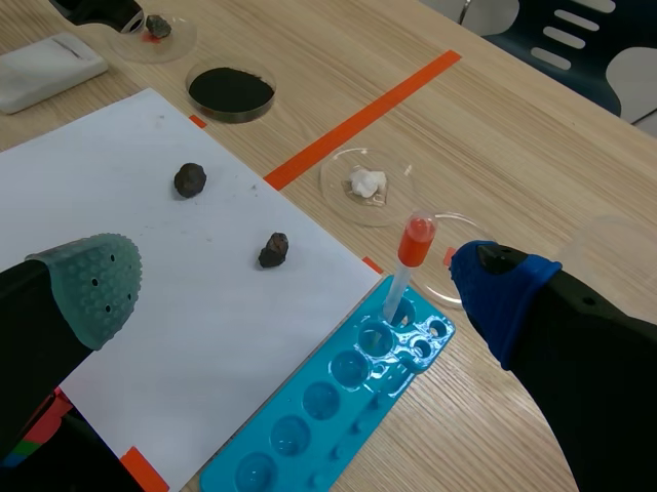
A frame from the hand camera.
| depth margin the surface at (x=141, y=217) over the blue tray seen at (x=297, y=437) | 6.9 cm |
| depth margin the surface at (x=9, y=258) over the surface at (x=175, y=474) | 5.1 cm |
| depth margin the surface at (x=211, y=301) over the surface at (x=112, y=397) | 4.3 cm |
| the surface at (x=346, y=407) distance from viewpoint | 26.6 cm |
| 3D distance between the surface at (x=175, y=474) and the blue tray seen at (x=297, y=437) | 7.5 cm |
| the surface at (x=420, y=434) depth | 27.2 cm |
